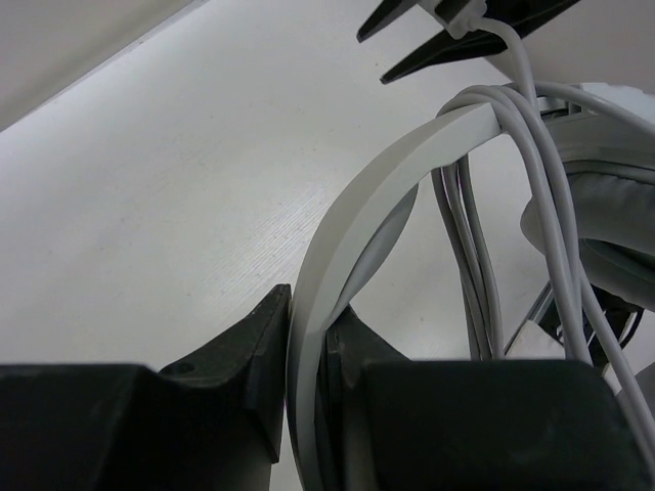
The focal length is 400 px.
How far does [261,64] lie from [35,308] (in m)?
0.46

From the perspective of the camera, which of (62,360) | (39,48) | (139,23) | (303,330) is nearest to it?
(303,330)

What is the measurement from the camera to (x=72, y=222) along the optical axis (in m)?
0.50

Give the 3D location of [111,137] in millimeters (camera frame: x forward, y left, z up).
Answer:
(545, 301, 156)

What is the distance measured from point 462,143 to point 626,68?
731 mm

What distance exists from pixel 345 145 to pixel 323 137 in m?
0.04

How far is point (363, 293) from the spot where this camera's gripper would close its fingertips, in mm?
400

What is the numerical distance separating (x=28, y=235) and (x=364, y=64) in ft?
1.80

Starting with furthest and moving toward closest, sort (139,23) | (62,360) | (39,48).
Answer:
(139,23) > (39,48) > (62,360)

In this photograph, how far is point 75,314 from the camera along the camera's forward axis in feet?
1.55

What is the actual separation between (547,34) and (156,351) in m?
0.77

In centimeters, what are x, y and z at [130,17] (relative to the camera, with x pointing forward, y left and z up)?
(57.9, 29.2, 34.1)

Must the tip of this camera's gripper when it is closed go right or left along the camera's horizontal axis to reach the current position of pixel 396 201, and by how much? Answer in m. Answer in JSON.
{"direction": "right", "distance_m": 0.022}

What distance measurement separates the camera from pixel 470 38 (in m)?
0.22

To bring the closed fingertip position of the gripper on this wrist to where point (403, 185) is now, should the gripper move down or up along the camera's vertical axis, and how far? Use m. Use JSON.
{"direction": "up", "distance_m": 0.033}

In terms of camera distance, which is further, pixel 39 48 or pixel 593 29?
pixel 593 29

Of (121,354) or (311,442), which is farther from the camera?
(121,354)

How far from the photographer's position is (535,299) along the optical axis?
588 millimetres

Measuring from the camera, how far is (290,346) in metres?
0.11

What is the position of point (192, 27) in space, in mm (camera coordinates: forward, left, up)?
(622, 215, 352)

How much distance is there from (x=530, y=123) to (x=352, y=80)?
0.60 m

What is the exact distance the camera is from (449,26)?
8.05 inches

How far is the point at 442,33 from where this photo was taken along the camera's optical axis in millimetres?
215

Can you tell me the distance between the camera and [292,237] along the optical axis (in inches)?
21.69

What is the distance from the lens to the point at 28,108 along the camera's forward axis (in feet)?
1.75

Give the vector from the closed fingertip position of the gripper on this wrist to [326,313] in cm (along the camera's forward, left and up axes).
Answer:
(-4.9, -0.5, 0.1)

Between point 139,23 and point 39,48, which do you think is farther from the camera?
point 139,23
